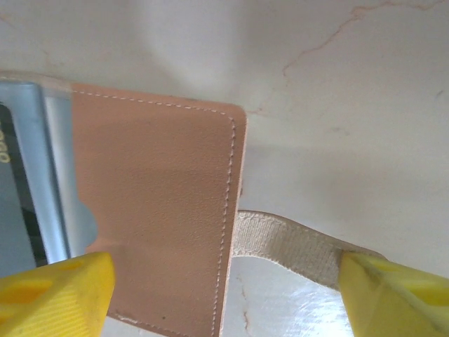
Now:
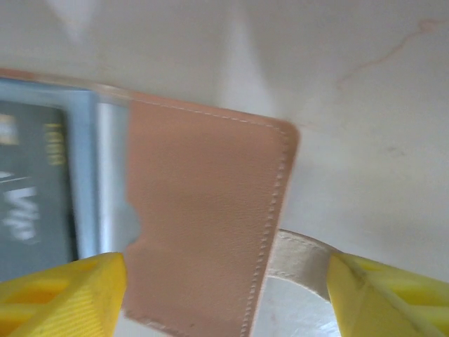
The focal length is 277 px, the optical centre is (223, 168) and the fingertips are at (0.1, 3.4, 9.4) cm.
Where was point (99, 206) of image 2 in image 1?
[61, 202]
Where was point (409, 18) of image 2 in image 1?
[344, 6]
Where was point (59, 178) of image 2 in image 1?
[12, 176]
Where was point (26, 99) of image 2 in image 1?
out of view
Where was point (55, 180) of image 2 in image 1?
[7, 179]
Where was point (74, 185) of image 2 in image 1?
[29, 182]
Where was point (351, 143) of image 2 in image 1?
[298, 125]
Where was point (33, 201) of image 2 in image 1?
out of view
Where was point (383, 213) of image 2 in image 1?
[333, 186]
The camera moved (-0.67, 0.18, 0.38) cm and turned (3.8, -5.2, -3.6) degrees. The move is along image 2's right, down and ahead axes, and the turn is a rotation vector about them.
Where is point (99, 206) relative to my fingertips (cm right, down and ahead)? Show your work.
Match in image 1: (61, 202)
Lens distortion: small, but the parallax is too slight for a reliable depth
Depth by eye ≈ 11.3 cm
Right of the camera = (x − centre x) × depth ÷ focal length = (99 − 223) × 11.3 ÷ 277 = -5.1 cm
Down from the camera = (y − centre y) × depth ÷ focal length = (206 − 168) × 11.3 ÷ 277 = 1.6 cm
From the fingertips = (right, down, depth) − fingertips = (-5.1, 1.6, 11.3) − (0.1, 3.4, 9.4) = (-5.2, -1.8, 1.9) cm
Is that point where the fingertips would close? no
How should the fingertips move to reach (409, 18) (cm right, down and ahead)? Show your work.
Match in image 1: (344, 6)
Lens distortion: small
Without the rotation = (344, 6) rotated by (-3.8, 5.2, 3.6) degrees = (380, 32)
Shift in x = 380 − 409 = -29 px
Pixels from centre = 380 − 223 = 157 px
Depth = (focal length × move right − pixels from centre × move ahead) ÷ shift = (277 × (-0.67) − 157 × 0.38) ÷ (-29) = (-185.59 − 59.66) ÷ (-29) = -245.25 ÷ (-29) = 8.5 cm
Right of the camera ≈ 5.8 cm
Down from the camera ≈ -4.7 cm
From the fingertips = (right, down, depth) − fingertips = (5.8, -4.7, 8.5) − (0.1, 3.4, 9.4) = (5.7, -8.1, -0.9) cm
Is that point where the fingertips would close? no
